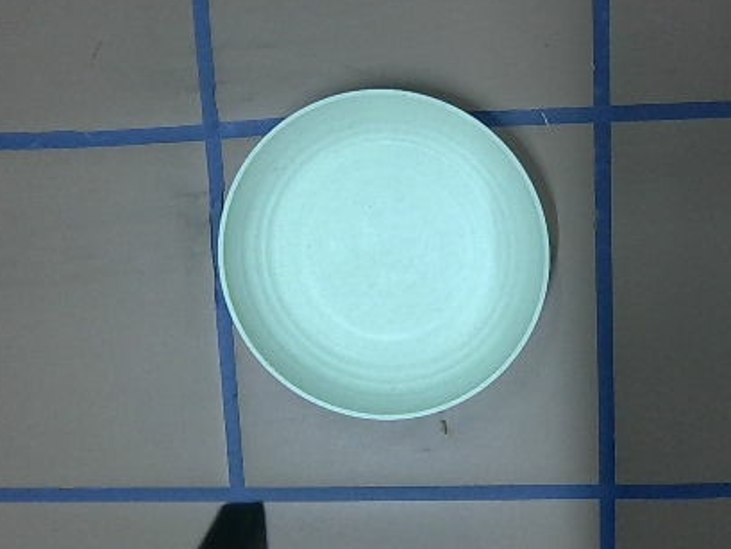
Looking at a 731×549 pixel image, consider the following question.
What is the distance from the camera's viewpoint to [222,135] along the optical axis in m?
0.528

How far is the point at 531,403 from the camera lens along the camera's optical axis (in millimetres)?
527

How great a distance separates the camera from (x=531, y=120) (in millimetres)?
493

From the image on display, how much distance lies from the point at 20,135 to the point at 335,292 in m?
0.227

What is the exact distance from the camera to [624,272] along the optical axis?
501 mm

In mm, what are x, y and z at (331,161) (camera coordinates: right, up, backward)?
(-21, 70, -516)

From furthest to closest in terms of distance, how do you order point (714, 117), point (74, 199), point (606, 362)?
point (74, 199) > point (606, 362) > point (714, 117)

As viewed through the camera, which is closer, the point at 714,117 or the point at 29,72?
the point at 714,117

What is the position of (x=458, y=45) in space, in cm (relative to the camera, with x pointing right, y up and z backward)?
(5.6, 13.9, -49.2)

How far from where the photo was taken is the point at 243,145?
527 millimetres

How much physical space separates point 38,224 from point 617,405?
39.1 centimetres

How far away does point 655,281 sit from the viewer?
49.8 cm

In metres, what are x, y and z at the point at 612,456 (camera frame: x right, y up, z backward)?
(0.158, -0.117, -0.525)

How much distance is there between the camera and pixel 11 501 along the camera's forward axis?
1.980ft

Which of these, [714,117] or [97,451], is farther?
[97,451]

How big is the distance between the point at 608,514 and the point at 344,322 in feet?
0.692

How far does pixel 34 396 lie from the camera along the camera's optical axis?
1.920 ft

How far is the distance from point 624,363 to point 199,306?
0.903 ft

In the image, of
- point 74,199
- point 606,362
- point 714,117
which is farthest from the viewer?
point 74,199

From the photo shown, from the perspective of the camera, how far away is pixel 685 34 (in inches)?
18.42

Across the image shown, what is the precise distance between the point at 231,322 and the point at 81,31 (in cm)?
20.7

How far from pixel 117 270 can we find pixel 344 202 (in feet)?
0.516
